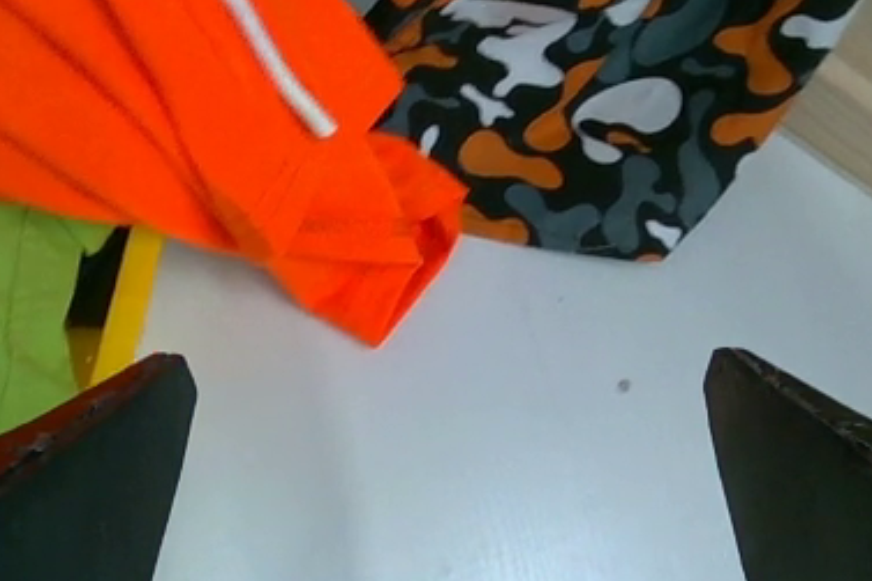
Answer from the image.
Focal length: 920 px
How much more must the gripper move forward for its fingers to be level with the yellow strip at (126, 315)? About 0.122 metres.
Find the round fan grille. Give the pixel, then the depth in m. Not in view.
